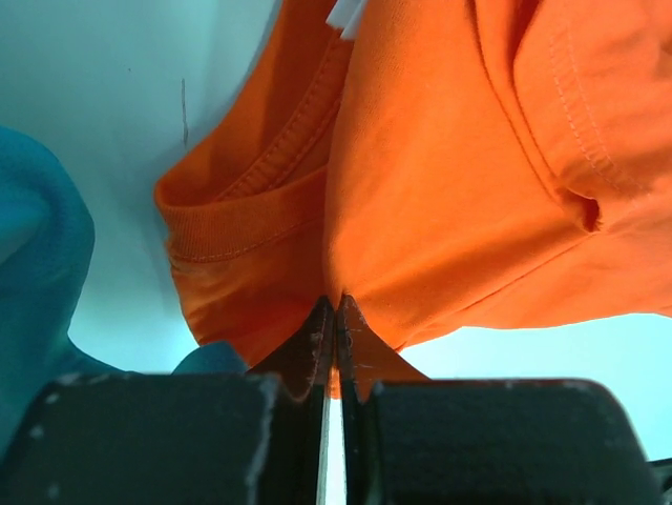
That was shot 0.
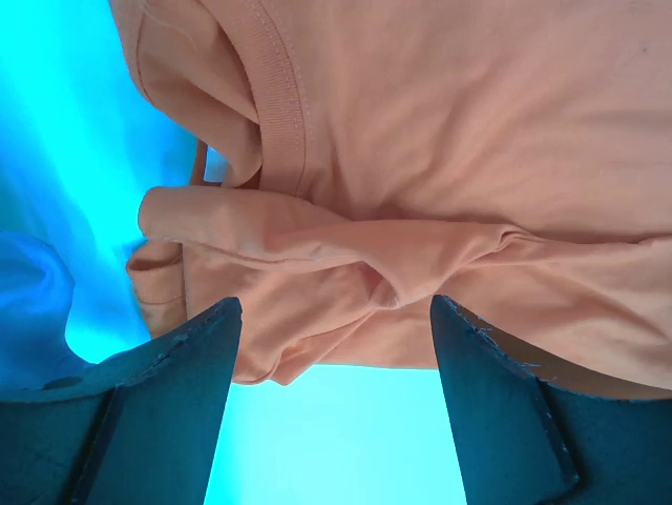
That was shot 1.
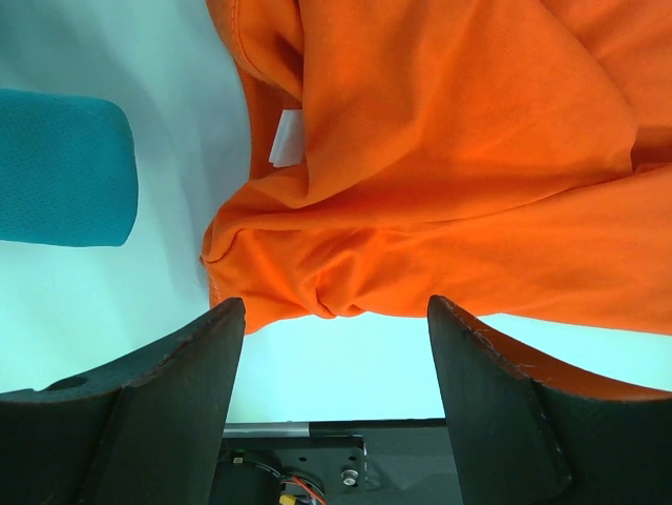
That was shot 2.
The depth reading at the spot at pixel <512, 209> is 192 mm.
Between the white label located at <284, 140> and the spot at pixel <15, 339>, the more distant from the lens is the spot at pixel <15, 339>.
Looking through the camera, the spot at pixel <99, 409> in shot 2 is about 61 mm away.
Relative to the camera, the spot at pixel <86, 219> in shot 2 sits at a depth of 140 mm.
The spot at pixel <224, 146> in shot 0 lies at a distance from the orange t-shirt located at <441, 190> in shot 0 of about 77 mm.
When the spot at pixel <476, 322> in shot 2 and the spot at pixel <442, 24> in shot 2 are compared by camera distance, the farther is the spot at pixel <442, 24> in shot 2.
